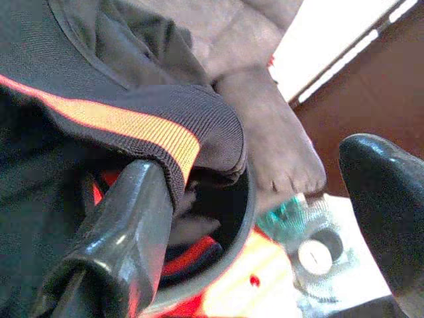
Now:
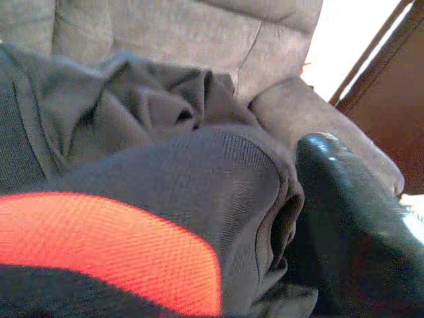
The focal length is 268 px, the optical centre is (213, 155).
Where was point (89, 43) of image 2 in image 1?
out of view
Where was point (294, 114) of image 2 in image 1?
[251, 101]
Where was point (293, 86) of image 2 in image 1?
[257, 75]
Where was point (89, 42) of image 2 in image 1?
out of view
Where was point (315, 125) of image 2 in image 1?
[267, 115]
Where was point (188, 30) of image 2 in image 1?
out of view
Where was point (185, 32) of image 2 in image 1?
out of view
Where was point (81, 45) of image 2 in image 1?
out of view
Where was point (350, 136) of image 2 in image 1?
[294, 132]
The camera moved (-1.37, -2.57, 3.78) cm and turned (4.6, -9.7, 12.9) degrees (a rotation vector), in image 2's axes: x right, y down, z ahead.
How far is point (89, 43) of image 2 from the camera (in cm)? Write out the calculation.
In image 1: out of view, so can't triangulate
Depth by eye ≈ 71.6 cm
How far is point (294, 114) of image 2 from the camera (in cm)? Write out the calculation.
In image 1: (251, 101)
Lens distortion: small
Corrected for the turn = (251, 101) rotated by (-4.6, 9.7, -12.9) degrees = (286, 109)
Shift in x = 286 − 294 = -8 px, too small to triangulate
Depth by eye ≈ 89.5 cm
